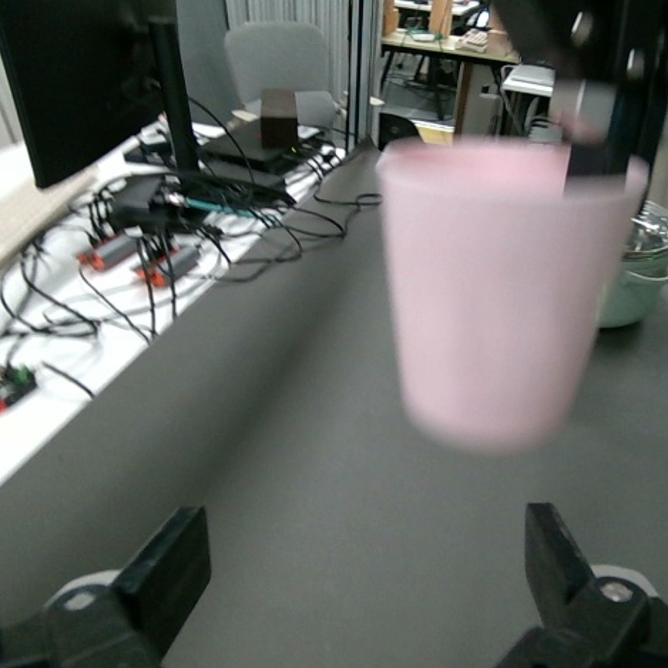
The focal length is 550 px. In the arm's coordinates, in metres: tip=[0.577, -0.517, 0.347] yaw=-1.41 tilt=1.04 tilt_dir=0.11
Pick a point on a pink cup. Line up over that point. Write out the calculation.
Pink cup: pixel (504, 255)
Going straight down, the gripper lands: below the picture
Offset right in the picture ≈ 0.047 m
Offset up in the picture ≈ 0.091 m
Picture right, in the arm's axes = (cos(yaw), sin(yaw)) = (cos(-1.41), sin(-1.41)) = (0.160, -0.987)
Picture up, in the arm's axes = (-sin(yaw), cos(yaw)) = (0.987, 0.160)
Move = offset right × picture right + offset up × picture up = 0.047 × (0.160, -0.987) + 0.091 × (0.987, 0.160) = (0.097, -0.032) m
Target = tip + move = (0.577, -0.517) + (0.097, -0.032) = (0.674, -0.549) m
Distance to move = √(0.097² + (-0.032)²) = 0.102 m
Already lined up (within 0.02 m)? 0.102 ≥ 0.02, so no
